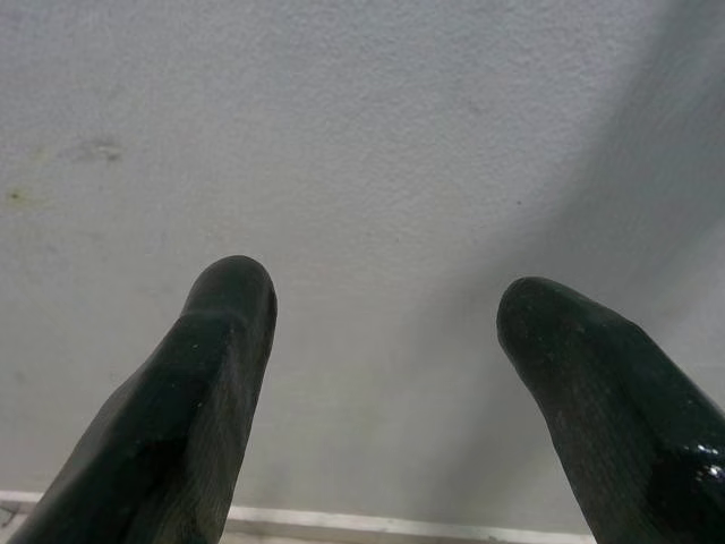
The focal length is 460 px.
Quick one: depth of the surface at 108,324, in m? Digits only. -> 0.352
Quick one: depth of the surface at 99,272, in m? Digits only. -> 0.313
Quick one: depth of the surface at 433,268, in m? Digits only. -> 0.283
Quick one: depth of the surface at 352,104, in m? Digits only. -> 0.218
Quick one: depth of the surface at 576,93, in m? Digits only. -> 0.206
